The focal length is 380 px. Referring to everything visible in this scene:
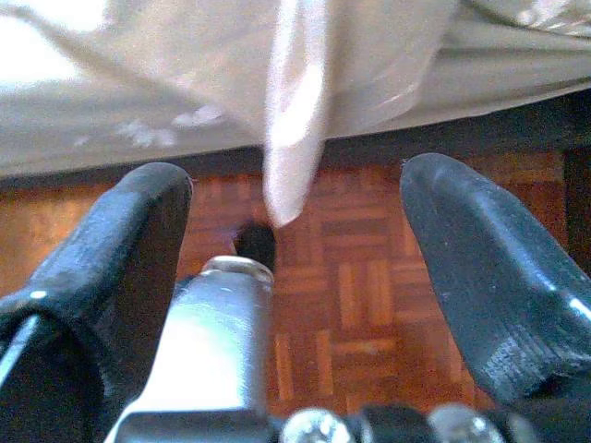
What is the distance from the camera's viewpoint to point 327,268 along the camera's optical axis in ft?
2.197

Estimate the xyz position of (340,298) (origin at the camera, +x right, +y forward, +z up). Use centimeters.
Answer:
(8.7, 67.6, -14.5)

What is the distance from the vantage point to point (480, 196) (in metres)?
0.070

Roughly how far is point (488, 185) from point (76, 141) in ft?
1.044

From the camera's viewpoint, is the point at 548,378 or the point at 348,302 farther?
the point at 348,302

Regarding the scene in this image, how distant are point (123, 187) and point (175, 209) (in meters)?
0.014

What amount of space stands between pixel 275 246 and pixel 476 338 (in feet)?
1.968

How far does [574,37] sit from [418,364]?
60.2 cm

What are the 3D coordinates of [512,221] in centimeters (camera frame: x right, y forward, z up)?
(3.8, 6.4, 0.0)

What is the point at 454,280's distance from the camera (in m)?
0.076

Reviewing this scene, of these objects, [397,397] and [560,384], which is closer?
[560,384]

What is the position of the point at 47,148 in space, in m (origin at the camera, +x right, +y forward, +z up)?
(-0.203, 0.307, 0.059)

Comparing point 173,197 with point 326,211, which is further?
point 326,211

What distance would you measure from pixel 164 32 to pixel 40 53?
9.3cm

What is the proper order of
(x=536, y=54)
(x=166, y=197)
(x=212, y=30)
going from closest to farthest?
(x=166, y=197) → (x=212, y=30) → (x=536, y=54)

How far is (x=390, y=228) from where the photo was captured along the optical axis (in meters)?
0.663

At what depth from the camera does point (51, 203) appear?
0.642 metres

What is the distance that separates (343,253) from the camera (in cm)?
66.9

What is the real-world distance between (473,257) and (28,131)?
31.3 centimetres

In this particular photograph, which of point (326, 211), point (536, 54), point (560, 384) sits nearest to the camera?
point (560, 384)

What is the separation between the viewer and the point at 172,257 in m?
0.082

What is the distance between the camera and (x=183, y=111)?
264 millimetres

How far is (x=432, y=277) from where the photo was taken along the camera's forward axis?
0.279 ft
